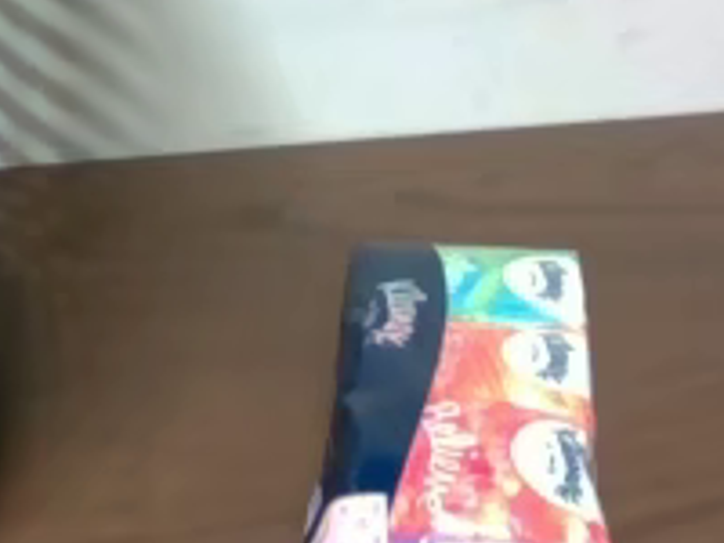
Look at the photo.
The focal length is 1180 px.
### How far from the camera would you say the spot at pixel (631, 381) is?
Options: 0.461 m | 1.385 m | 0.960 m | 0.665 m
0.461 m

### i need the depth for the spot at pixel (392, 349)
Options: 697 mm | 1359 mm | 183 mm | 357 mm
357 mm

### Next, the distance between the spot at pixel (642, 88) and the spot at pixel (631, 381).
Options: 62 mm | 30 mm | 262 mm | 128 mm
262 mm

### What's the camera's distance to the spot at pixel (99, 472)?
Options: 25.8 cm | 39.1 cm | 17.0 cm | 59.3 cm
39.1 cm

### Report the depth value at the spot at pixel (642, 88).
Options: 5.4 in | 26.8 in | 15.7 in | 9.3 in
26.8 in

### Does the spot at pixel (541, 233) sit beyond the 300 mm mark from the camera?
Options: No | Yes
Yes

